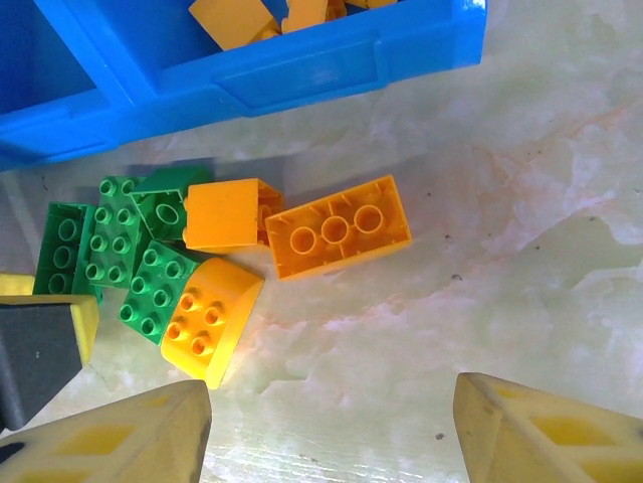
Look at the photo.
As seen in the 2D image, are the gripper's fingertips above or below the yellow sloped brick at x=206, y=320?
below
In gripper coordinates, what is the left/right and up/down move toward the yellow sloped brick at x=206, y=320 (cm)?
5.9 centimeters left, 4.3 centimeters down
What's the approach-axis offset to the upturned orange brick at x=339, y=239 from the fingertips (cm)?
around 9.7 centimeters
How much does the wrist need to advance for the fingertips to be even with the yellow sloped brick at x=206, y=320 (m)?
around 0.088 meters
